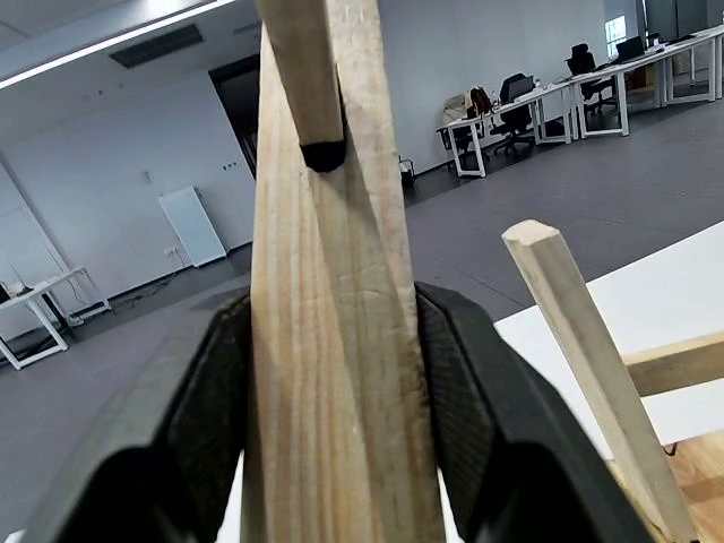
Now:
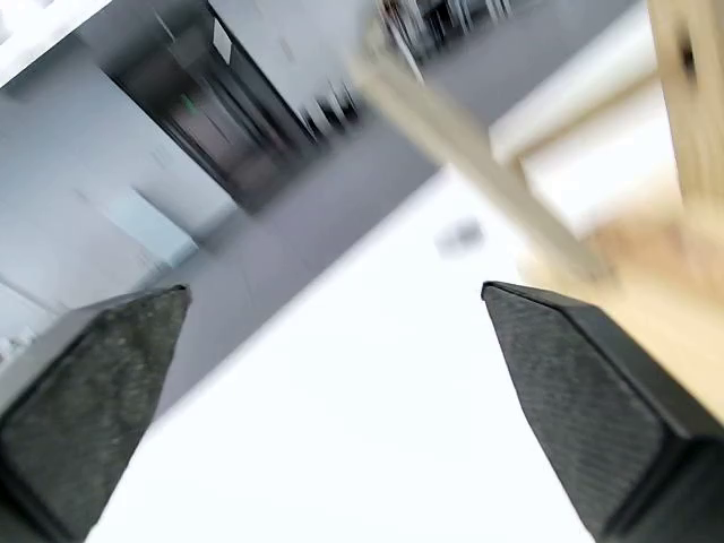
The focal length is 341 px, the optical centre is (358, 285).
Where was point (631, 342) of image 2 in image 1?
on the gripper
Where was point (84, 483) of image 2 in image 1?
on the gripper
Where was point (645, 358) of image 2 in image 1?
on the gripper
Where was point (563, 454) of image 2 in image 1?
on the gripper
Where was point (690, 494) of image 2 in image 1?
on the gripper
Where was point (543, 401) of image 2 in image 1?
on the gripper
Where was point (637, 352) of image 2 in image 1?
on the gripper
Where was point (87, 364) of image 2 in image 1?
on the gripper
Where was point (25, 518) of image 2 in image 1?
on the gripper
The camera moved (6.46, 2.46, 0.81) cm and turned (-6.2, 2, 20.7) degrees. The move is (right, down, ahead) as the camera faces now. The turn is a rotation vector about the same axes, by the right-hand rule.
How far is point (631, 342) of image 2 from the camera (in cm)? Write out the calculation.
Same point in image 1: it moves with the camera, so can't triangulate
Depth ~ 5.7 cm
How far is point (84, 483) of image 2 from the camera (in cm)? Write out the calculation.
Same point in image 1: it moves with the camera, so can't triangulate
Depth ~ 5.9 cm
